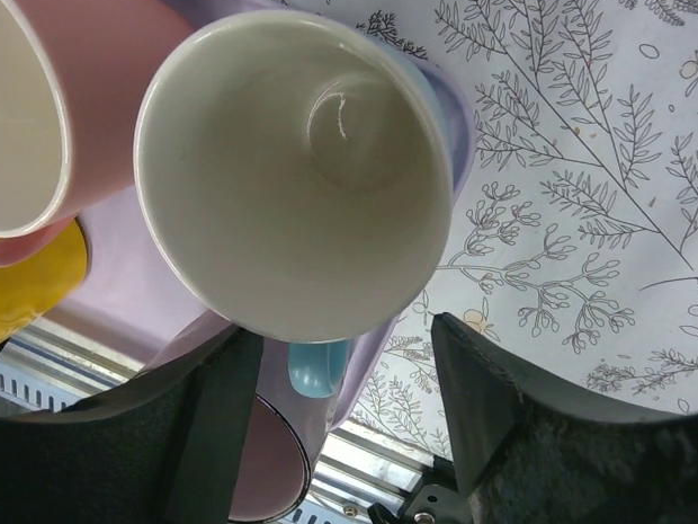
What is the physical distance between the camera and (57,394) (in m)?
0.331

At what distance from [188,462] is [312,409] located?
0.323 feet

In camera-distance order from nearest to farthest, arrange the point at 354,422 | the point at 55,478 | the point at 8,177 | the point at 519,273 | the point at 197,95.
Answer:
1. the point at 55,478
2. the point at 197,95
3. the point at 8,177
4. the point at 519,273
5. the point at 354,422

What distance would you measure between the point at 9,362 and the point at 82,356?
0.235 feet

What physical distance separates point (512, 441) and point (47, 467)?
7.0cm

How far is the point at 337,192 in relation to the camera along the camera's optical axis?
199 mm

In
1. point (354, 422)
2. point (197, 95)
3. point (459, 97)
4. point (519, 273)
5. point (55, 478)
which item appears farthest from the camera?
point (354, 422)

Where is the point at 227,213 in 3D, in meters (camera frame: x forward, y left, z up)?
(0.140, 0.038, 0.015)

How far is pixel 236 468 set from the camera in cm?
11.7

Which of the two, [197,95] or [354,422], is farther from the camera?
[354,422]

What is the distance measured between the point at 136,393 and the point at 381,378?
0.634ft

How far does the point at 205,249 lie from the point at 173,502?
0.232 feet

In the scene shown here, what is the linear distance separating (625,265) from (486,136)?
3.45 inches

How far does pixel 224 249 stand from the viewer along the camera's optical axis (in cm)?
13.3

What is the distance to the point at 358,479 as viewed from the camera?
0.298m

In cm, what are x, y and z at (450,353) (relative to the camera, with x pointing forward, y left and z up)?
(12.6, -2.9, -2.6)

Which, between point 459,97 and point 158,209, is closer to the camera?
point 158,209

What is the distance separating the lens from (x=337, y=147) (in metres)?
0.197

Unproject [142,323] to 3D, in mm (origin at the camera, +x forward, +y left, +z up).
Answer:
(279, 131, -39)

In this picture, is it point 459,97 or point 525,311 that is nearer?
point 459,97

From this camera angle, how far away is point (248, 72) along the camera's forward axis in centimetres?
12.4

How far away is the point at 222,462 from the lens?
0.104 m

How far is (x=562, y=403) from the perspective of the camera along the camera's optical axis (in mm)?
71
